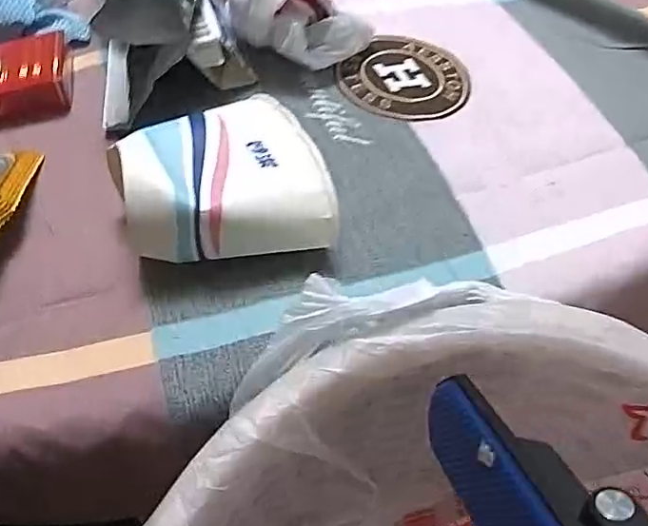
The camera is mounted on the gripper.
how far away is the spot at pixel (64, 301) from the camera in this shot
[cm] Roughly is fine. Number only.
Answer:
24
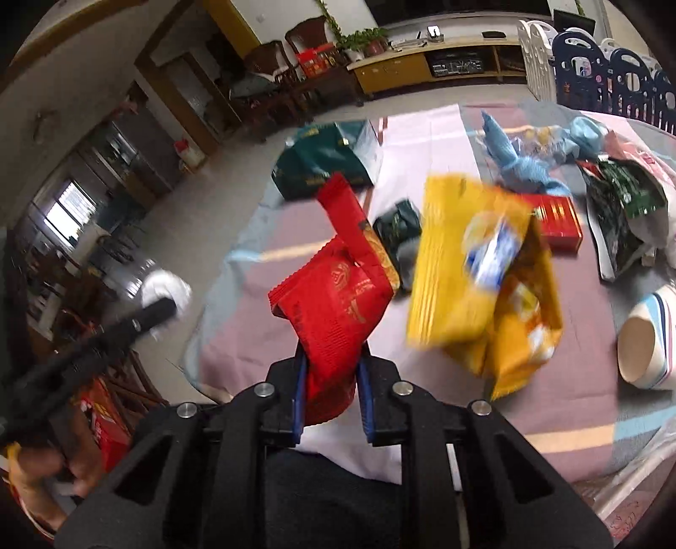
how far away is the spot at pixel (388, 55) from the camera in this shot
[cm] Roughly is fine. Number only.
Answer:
150
